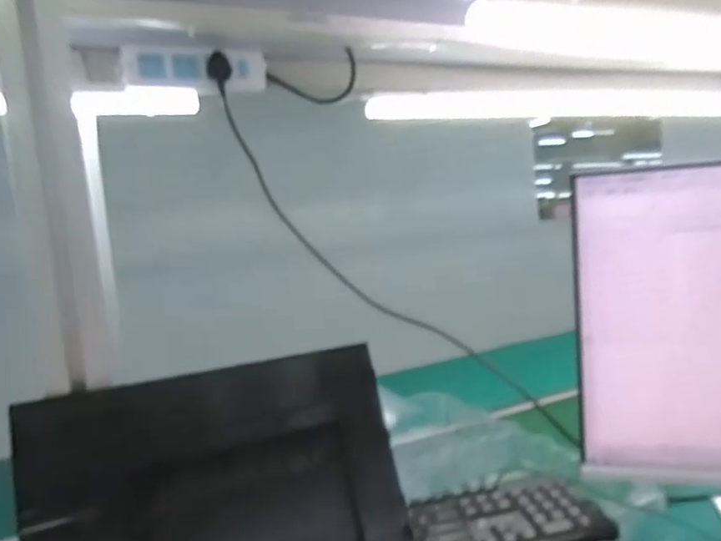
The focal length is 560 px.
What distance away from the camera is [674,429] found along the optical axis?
55.6 cm

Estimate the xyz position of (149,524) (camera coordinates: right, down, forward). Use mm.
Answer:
(-132, 159, 360)

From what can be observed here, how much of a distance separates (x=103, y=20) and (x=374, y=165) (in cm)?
67.2

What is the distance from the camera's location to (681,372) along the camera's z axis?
54.7 cm

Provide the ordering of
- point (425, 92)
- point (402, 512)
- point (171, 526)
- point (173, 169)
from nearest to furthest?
point (171, 526) → point (402, 512) → point (173, 169) → point (425, 92)

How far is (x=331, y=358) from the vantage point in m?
0.441

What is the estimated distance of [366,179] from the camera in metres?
1.235

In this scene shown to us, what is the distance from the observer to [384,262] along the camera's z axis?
1252 millimetres

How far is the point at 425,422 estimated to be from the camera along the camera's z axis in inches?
41.14

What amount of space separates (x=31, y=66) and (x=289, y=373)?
0.853 ft

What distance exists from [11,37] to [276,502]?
34.1 cm

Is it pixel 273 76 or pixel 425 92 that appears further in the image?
pixel 425 92

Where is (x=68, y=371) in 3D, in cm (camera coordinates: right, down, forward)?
(-19.5, 6.8, 38.8)

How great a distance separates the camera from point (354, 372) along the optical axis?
44.9cm

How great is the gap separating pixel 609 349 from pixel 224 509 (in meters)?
0.394

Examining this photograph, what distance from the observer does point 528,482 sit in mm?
609

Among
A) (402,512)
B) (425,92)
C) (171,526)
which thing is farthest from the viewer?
(425,92)

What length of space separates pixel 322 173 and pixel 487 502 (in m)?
0.731

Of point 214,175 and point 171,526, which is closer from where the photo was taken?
point 171,526

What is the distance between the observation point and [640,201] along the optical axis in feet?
1.721

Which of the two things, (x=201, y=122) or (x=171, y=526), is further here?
(x=201, y=122)

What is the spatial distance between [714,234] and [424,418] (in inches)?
25.40

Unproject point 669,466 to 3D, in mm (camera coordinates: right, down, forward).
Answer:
(321, 203, 565)
